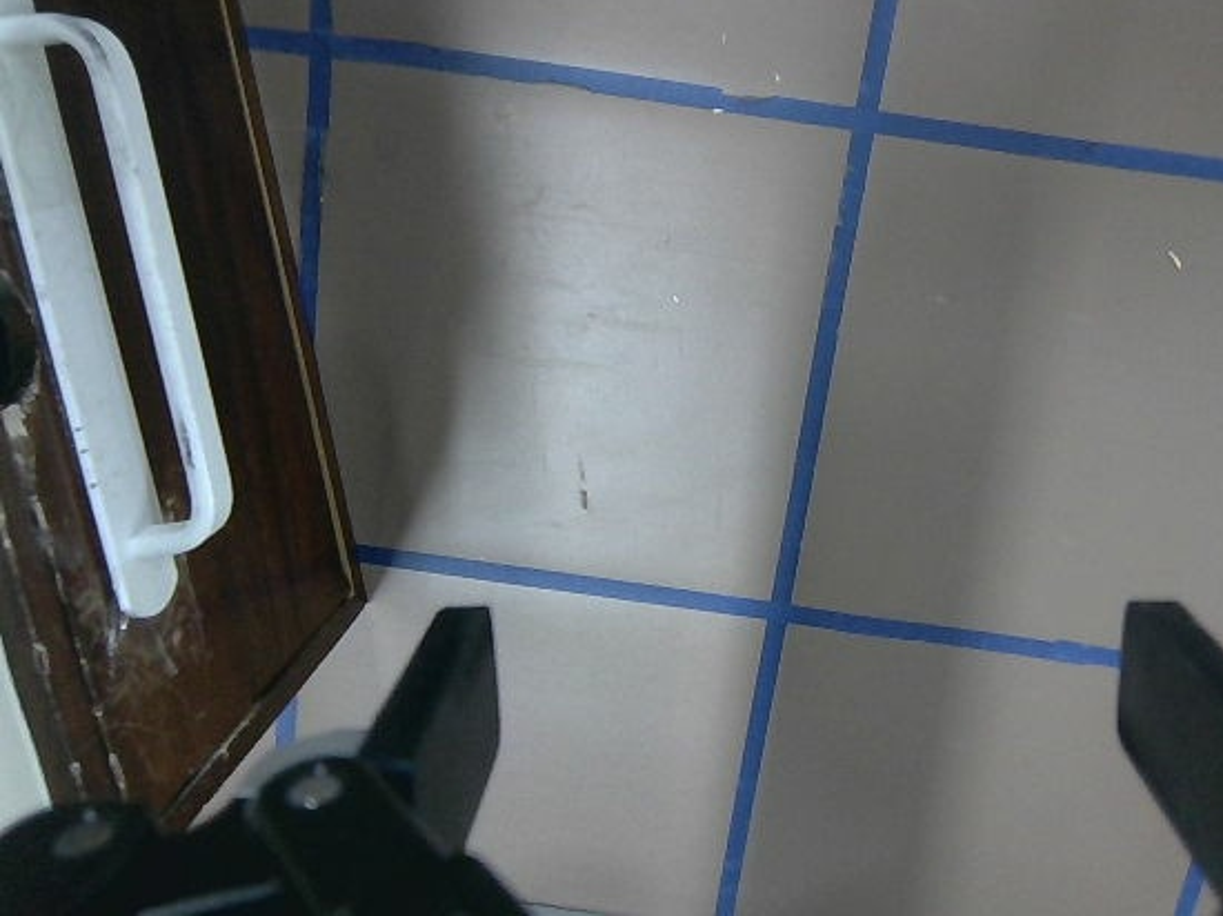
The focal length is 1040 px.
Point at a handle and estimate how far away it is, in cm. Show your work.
Location: (141, 543)
Opposite edges: (44, 15), (175, 573)
Span in the image = √((175 − 44)² + (573 − 15)²) = 573 px
Actual span ≈ 17.6 cm
Distance from the camera = focal length × actual span / span in the image = 1040 × 17.6 / 573 = 31.9 cm
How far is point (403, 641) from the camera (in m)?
0.515
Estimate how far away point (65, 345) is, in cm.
30.4
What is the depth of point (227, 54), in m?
0.427
